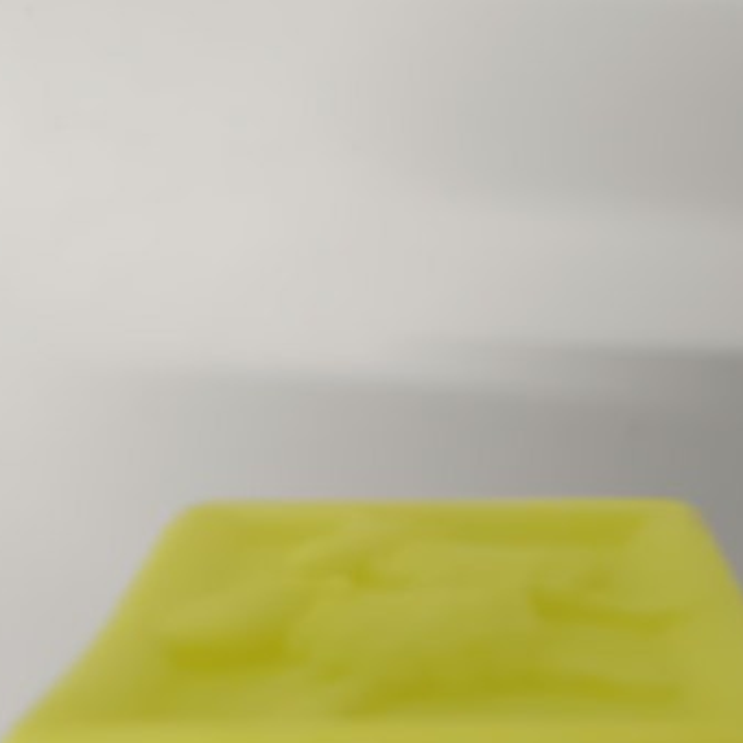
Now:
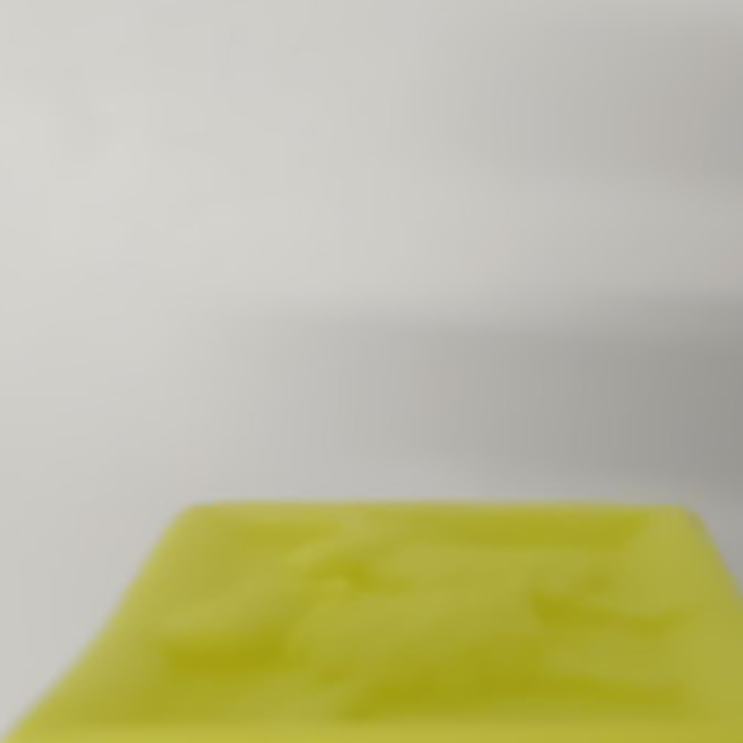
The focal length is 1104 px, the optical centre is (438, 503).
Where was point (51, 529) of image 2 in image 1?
out of view
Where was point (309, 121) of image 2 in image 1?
[244, 96]
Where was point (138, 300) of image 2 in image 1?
[11, 347]
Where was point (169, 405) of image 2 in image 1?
[58, 491]
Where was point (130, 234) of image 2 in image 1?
out of view
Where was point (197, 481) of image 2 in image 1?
[100, 593]
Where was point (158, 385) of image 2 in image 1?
[42, 464]
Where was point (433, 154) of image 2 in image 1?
[422, 142]
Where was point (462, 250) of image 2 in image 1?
[462, 277]
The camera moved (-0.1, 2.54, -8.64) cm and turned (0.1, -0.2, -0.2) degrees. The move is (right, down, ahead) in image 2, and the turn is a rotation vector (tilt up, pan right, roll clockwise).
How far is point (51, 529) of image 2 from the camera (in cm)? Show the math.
Same point in image 1: out of view, so can't triangulate
Depth by eye ≈ 32.5 cm
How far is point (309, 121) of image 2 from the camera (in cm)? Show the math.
Same point in image 1: (244, 96)
Lens distortion: small
Corrected for the turn = (244, 96) rotated by (-0.1, 0.2, 0.2) degrees = (250, 98)
Disparity in x = 250 − 309 = -59 px
Pixels from centre = 250 − 438 = -188 px
Depth = (focal length × move right − pixels from centre × move ahead) ÷ disparity = (1104 × (-0.1) − (-188) × (-8.64)) ÷ (-59) = (-110.4 − 1624.32) ÷ (-59) = -1734.72 ÷ (-59) = 29.4 cm
